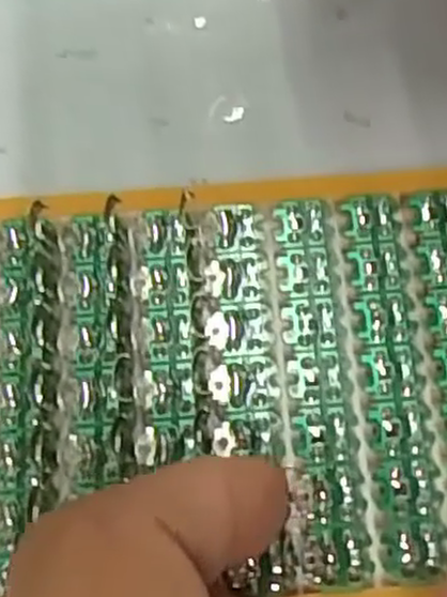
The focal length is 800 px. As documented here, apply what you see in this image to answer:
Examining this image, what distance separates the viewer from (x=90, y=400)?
14.8 cm

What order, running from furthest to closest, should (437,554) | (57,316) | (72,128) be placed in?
(72,128) → (57,316) → (437,554)

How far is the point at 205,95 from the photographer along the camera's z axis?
17.8cm

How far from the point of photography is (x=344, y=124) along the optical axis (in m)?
0.17

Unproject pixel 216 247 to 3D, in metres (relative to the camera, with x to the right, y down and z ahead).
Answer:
(-0.001, -0.010, 0.158)

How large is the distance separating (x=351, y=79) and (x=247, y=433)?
0.09m

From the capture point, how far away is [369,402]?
14.4cm

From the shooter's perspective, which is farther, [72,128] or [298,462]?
[72,128]

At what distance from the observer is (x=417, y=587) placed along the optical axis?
5.14 inches

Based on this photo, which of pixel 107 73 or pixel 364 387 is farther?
pixel 107 73

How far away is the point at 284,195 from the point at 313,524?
0.07 m

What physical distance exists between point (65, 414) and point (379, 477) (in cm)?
5.8

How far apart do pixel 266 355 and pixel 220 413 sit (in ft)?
0.04

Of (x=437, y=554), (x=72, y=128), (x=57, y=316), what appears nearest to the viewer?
(x=437, y=554)

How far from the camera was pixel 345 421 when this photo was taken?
0.470 feet

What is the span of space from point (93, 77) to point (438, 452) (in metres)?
0.11

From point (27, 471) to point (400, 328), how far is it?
7.3 centimetres

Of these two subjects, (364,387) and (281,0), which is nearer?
(364,387)

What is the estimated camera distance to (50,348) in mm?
152

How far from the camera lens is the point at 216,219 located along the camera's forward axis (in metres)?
0.16

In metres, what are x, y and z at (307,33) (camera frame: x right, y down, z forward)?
(0.019, -0.060, 0.183)

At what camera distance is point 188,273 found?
156mm

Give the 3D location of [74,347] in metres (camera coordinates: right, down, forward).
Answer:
(-0.028, 0.009, 0.152)
